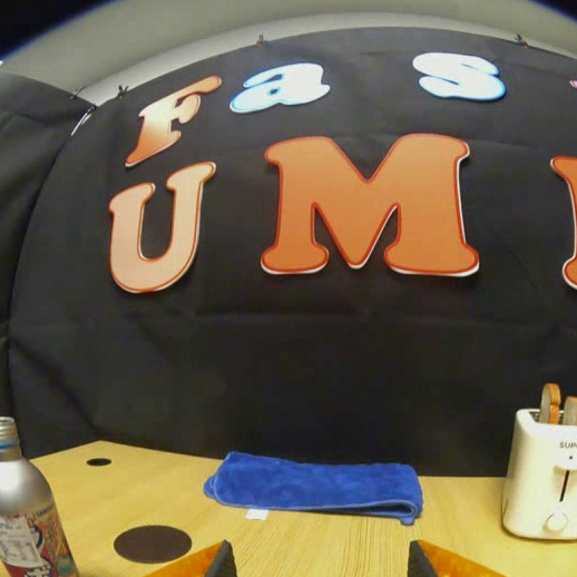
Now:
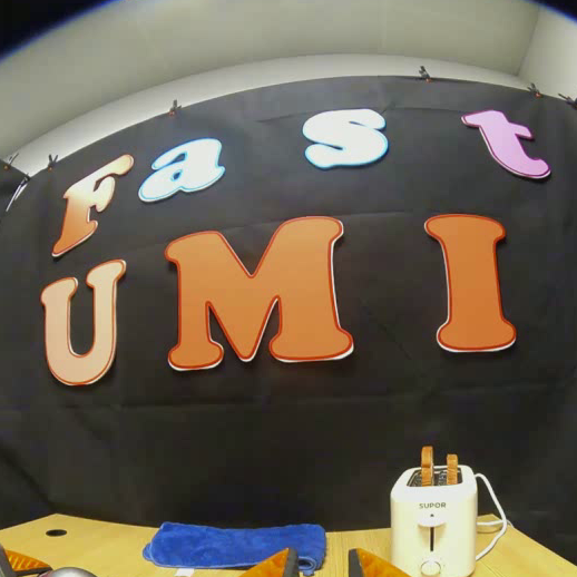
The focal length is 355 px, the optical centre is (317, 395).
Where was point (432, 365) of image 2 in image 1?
[556, 300]
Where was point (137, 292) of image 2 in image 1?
[225, 198]
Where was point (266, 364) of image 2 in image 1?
[377, 275]
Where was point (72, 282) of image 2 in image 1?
[149, 187]
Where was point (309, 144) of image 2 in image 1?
[421, 75]
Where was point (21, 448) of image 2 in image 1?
[68, 366]
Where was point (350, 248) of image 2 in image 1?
[475, 170]
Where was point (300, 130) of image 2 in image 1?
[409, 64]
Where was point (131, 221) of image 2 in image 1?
[220, 132]
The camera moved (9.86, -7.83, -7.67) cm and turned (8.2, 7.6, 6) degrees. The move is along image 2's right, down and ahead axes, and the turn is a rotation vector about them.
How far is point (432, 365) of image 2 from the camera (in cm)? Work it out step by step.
Same point in image 1: (556, 300)
Lens distortion: too large to triangulate
Depth ≈ 60.4 cm
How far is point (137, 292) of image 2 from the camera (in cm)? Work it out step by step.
Same point in image 1: (225, 198)
Lens distortion: too large to triangulate
Depth ≈ 65.4 cm
